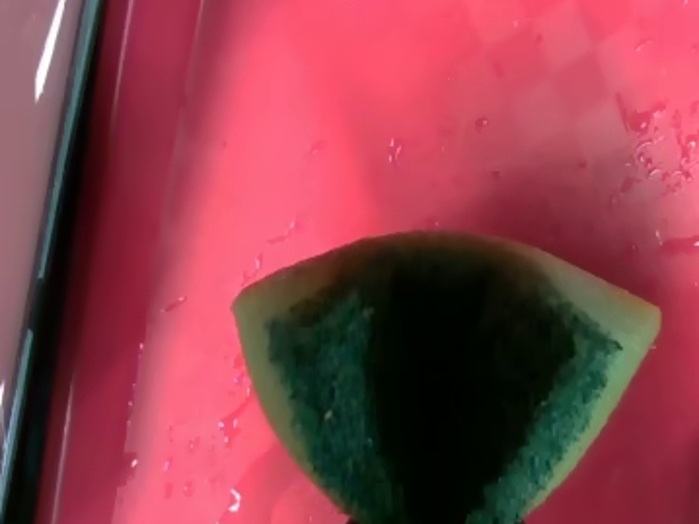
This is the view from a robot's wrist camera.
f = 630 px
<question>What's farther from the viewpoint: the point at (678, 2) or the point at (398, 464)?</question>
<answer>the point at (678, 2)</answer>
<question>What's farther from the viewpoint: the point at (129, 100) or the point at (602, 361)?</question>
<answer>the point at (129, 100)</answer>
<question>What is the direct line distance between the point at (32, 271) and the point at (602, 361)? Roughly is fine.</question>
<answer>11 centimeters</answer>
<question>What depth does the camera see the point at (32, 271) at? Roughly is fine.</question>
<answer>13 centimeters</answer>
